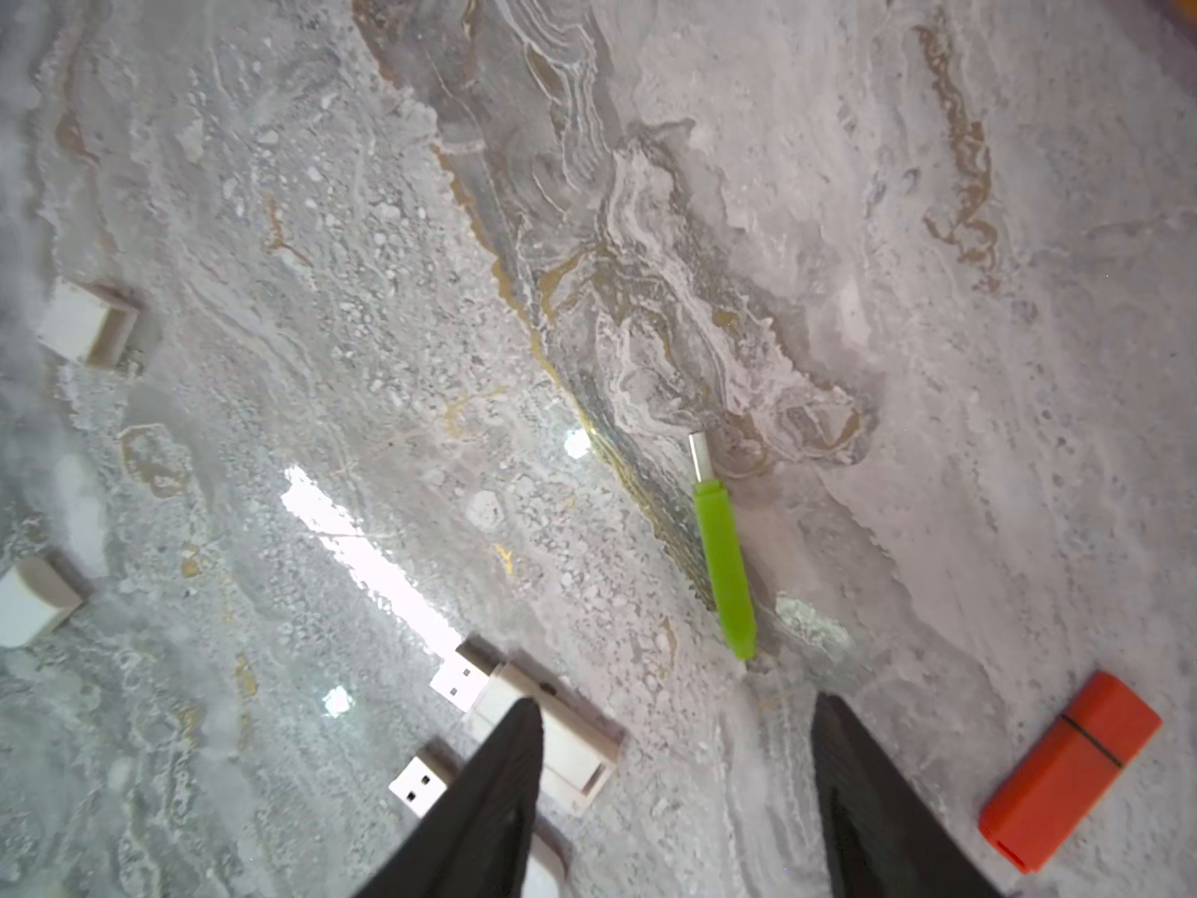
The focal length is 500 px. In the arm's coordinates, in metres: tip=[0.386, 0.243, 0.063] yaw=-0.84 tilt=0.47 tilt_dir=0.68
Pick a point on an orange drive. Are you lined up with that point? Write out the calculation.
Orange drive: at (1067, 769)
Where the gripper would land: (670, 633)
Error right in the image ≈ 0.109 m
Error up in the image ≈ -0.032 m
Image right, in the arm's axes = (cos(yaw), sin(yaw)) = (cos(-0.84), sin(-0.84)) = (0.667, -0.745)
Image up, in the arm's axes = (-sin(yaw), cos(yaw)) = (0.745, 0.667)
Move = error right * image right + error up * image up = 0.109 * (0.667, -0.745) + (-0.032) * (0.745, 0.667) = (0.049, -0.103) m
Target = tip + move = (0.386, 0.243) + (0.049, -0.103) = (0.435, 0.140) m
Distance to move = sqrt(0.049^2 + (-0.103)^2) = 0.114 m
Lined up (within 0.02 m)? 0.114 >= 0.02, so no
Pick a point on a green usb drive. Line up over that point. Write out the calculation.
Green usb drive: at (719, 560)
Where the gripper would land: (670, 633)
Error right in the image ≈ 0.011 m
Error up in the image ≈ 0.023 m
Image right, in the arm's axes = (cos(yaw), sin(yaw)) = (cos(-0.84), sin(-0.84)) = (0.667, -0.745)
Image up, in the arm's axes = (-sin(yaw), cos(yaw)) = (0.745, 0.667)
Move = error right * image right + error up * image up = 0.011 * (0.667, -0.745) + 0.023 * (0.745, 0.667) = (0.024, 0.007) m
Target = tip + move = (0.386, 0.243) + (0.024, 0.007) = (0.410, 0.250) m
Distance to move = sqrt(0.024^2 + 0.007^2) = 0.025 m
Lined up already (within 0.02 m)? 0.025 >= 0.02, so no
